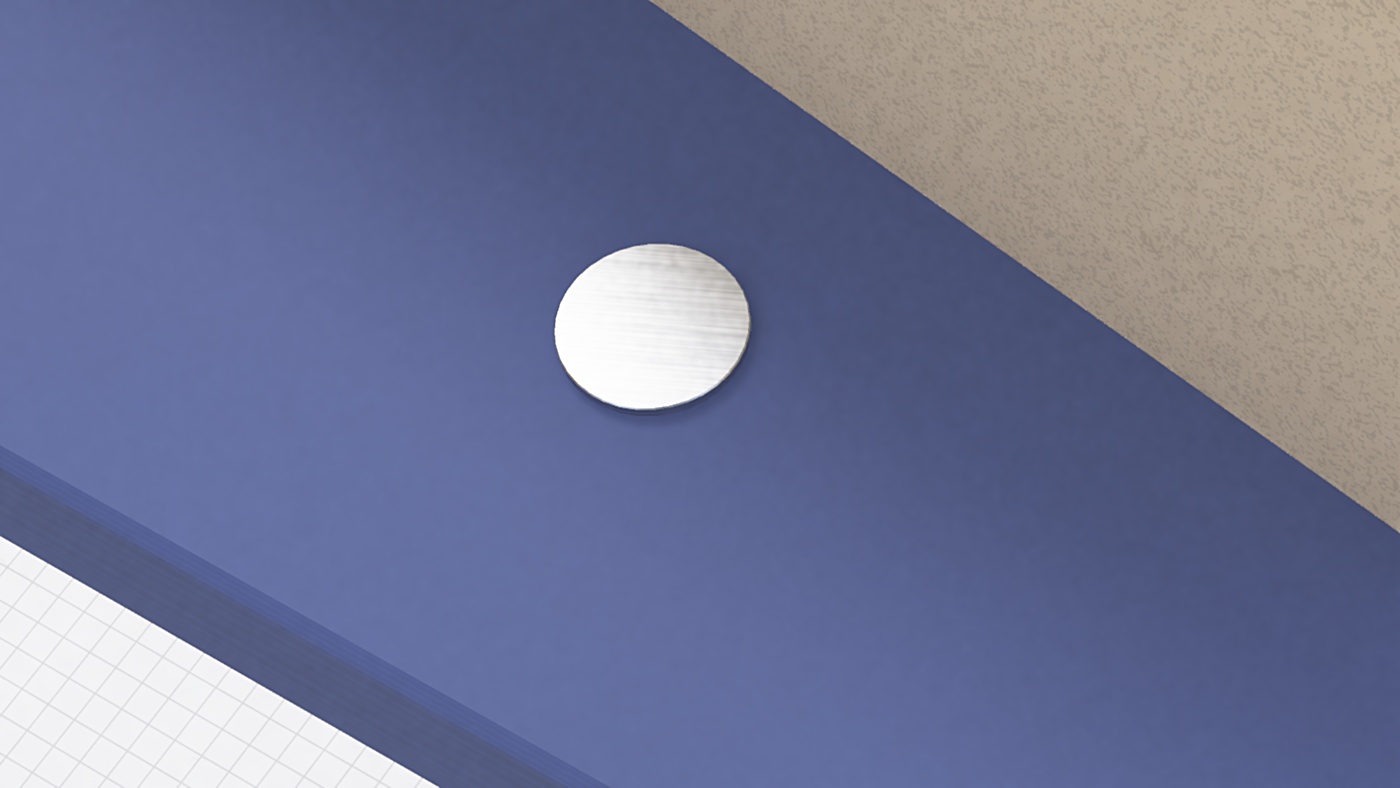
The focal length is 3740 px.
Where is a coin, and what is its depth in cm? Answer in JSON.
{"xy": [652, 329], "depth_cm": 48.9}
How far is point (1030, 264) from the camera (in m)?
0.490
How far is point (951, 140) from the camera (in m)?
0.481
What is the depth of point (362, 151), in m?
0.511
